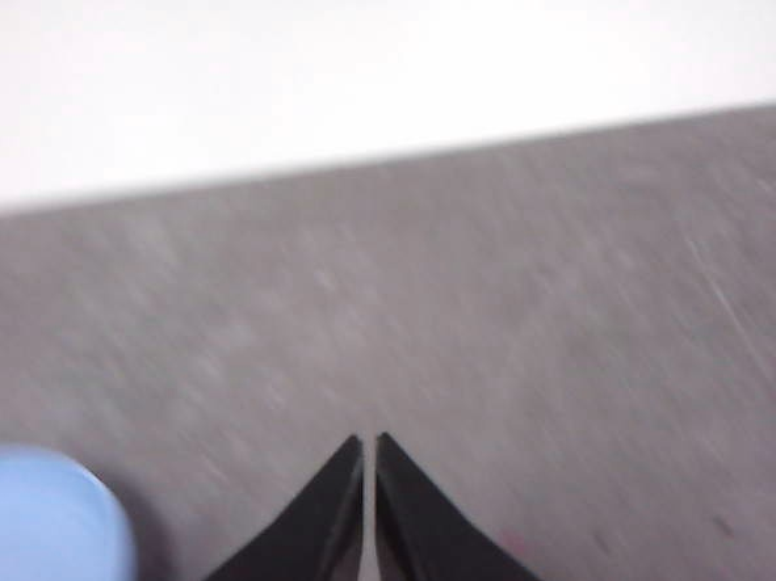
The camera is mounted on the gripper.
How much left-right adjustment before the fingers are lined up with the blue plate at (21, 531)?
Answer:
176 mm to the left
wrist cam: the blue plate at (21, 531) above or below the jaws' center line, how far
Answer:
141 mm down
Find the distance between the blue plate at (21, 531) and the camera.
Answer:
302 mm
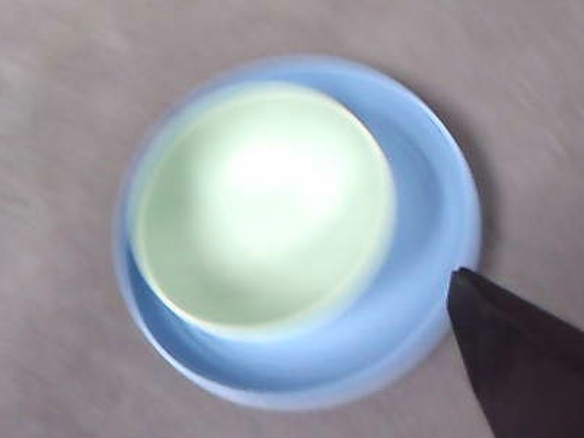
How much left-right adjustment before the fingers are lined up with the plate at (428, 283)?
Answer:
115 mm to the right
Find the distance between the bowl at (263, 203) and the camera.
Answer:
390 mm
